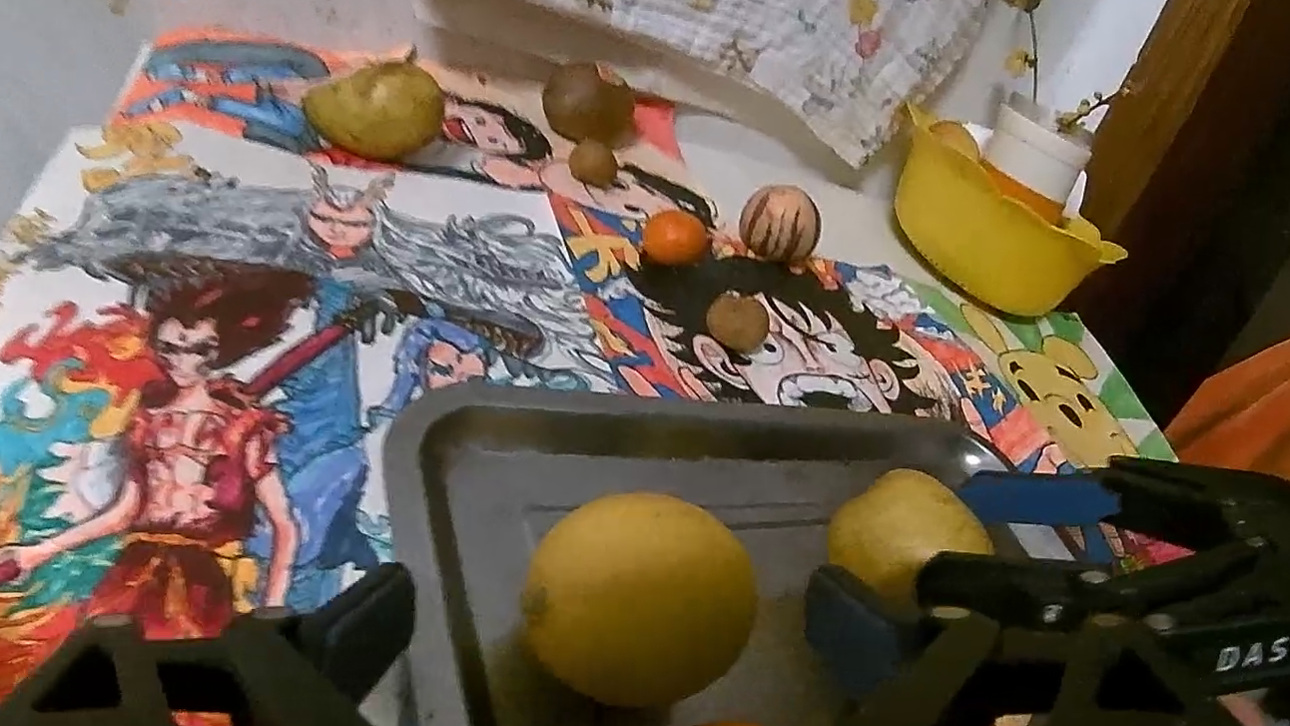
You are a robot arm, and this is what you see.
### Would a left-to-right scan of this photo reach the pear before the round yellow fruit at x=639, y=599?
Yes

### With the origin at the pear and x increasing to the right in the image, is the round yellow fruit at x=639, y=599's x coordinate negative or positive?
Positive

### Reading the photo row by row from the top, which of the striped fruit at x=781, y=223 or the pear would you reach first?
The pear

